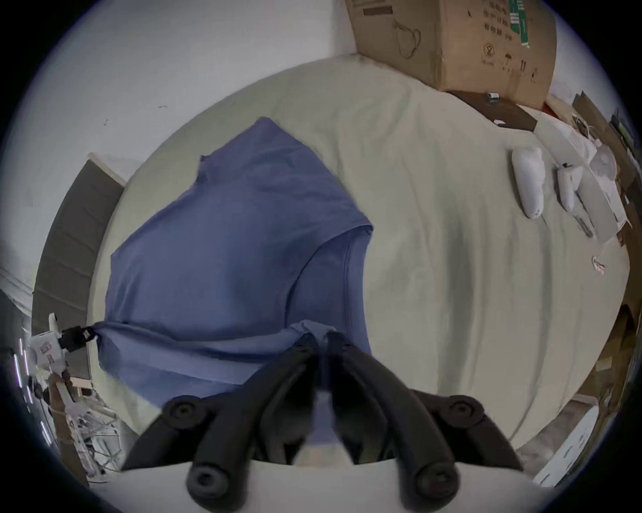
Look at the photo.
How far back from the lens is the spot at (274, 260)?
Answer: 185 mm
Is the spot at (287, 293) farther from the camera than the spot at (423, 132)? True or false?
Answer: false
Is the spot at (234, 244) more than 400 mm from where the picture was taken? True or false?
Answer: false
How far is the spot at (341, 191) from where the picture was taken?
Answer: 194 mm
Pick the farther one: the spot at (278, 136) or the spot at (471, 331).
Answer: the spot at (278, 136)
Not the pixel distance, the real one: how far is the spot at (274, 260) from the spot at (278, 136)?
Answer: 207 mm
